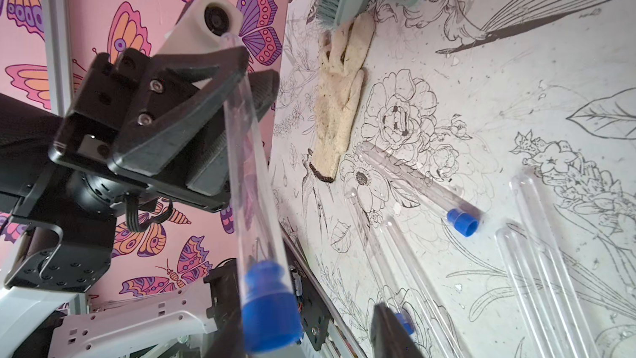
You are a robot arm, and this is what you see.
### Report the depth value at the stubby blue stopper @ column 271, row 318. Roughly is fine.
About 0.07 m

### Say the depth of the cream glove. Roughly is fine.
About 0.39 m

